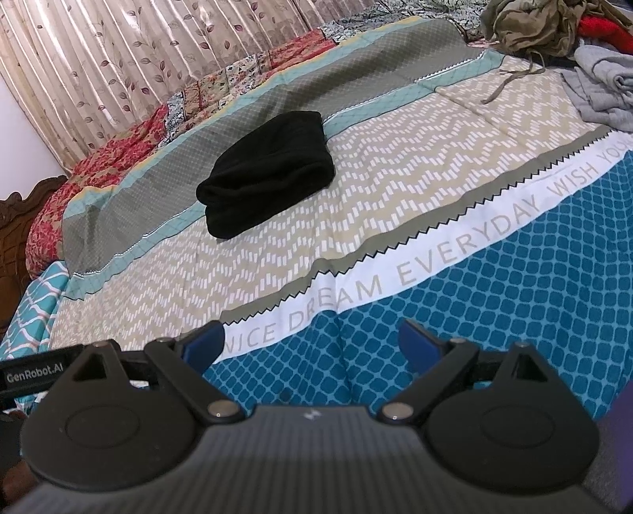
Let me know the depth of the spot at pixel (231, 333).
0.277 meters
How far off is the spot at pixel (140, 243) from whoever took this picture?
0.618 meters
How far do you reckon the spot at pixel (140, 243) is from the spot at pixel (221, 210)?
0.358 meters
